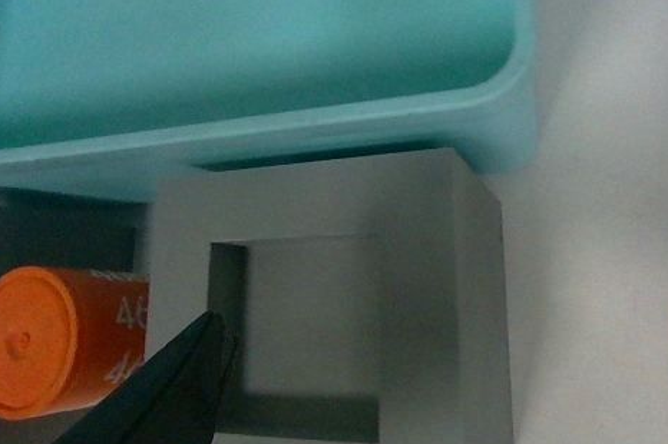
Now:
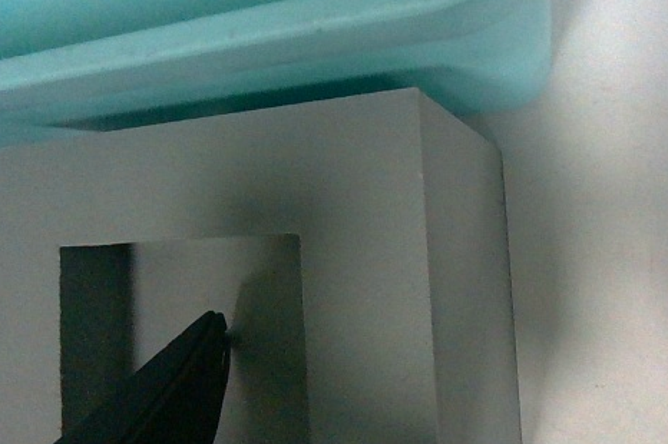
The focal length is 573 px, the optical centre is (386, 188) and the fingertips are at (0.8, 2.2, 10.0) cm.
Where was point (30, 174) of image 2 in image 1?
[195, 193]
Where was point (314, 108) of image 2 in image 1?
[392, 157]
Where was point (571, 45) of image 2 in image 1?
[550, 129]
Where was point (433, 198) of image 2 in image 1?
[461, 217]
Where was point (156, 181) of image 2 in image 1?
[282, 201]
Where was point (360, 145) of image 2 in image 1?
[419, 183]
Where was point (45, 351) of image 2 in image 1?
[195, 309]
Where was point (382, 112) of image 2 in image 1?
[432, 162]
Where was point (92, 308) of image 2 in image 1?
[225, 285]
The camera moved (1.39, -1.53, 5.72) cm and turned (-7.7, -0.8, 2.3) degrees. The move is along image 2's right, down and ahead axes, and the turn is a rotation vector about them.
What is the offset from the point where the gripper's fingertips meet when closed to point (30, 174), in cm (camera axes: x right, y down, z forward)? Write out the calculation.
Match in image 1: (195, 193)
Lens distortion: small
Without the rotation = (195, 193) rotated by (7.7, 0.8, -2.3) degrees = (201, 123)
Disparity in x = 201 - 30 = 171 px
Pixels from centre = 201 - 386 = -185 px
Depth = (focal length · move right - pixels from centre · move ahead) / disparity = (573 · 1.39 - (-185) · 5.72) / 171 = (796.47 - (-1058.2)) / 171 = 1854.67 / 171 = 10.8 cm
Right of the camera = (x - centre x) · depth / focal length = (30 - 386) · 10.8 / 573 = -6.7 cm
Down from the camera = (y - centre y) · depth / focal length = (174 - 188) · 10.8 / 573 = -0.3 cm
Offset = (right, down, depth) - fingertips = (-6.7, -0.3, 10.8) - (0.8, 2.2, 10.0) = (-7.5, -2.5, 0.8) cm
Between the fingers? no
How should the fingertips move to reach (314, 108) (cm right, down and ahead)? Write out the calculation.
Match in image 1: (392, 157)
Lens distortion: small
Without the rotation = (392, 157) rotated by (7.7, 0.8, -2.3) degrees = (397, 78)
Disparity in x = 397 - 314 = 83 px
Pixels from centre = 397 - 386 = 11 px
Depth = (focal length · move right - pixels from centre · move ahead) / disparity = (573 · 1.39 - 11 · 5.72) / 83 = (796.47 - 62.92) / 83 = 733.55 / 83 = 8.8 cm
Right of the camera = (x - centre x) · depth / focal length = (314 - 386) · 8.8 / 573 = -1.1 cm
Down from the camera = (y - centre y) · depth / focal length = (108 - 188) · 8.8 / 573 = -1.2 cm
Offset = (right, down, depth) - fingertips = (-1.1, -1.2, 8.8) - (0.8, 2.2, 10.0) = (-1.9, -3.4, -1.2) cm
Between the fingers? no
